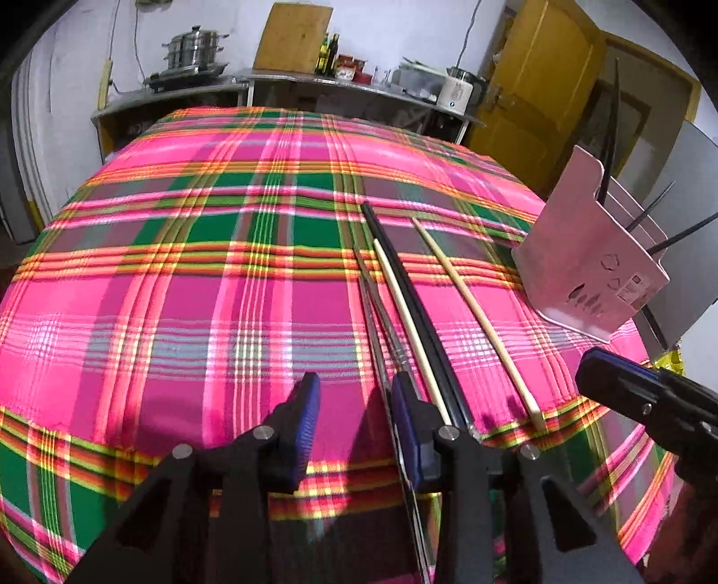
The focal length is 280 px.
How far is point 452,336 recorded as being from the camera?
6.44 inches

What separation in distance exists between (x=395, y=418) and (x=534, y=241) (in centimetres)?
22.4

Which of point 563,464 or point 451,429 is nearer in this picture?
point 451,429

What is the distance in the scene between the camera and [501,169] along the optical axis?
1.669ft

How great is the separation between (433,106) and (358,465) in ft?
4.377

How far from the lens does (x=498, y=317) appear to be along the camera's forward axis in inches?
7.23

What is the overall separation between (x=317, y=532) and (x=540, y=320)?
224 millimetres

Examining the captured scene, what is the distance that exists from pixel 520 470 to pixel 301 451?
6.6cm

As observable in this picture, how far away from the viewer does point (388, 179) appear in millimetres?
271

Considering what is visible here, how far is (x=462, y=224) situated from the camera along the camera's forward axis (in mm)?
257

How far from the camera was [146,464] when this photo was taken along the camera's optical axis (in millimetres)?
81

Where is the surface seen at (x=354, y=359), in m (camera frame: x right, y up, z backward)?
(0.000, -0.026, -0.140)

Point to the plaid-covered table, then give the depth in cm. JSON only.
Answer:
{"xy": [179, 292], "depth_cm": 13.8}

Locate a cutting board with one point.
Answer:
[292,35]

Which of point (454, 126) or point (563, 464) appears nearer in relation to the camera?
point (563, 464)

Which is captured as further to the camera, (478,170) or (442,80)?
(442,80)

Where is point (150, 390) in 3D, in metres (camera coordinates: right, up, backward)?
(-0.098, -0.039, -0.102)

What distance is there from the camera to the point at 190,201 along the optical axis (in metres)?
0.189

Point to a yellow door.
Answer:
[538,99]

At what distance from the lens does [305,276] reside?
0.168 metres
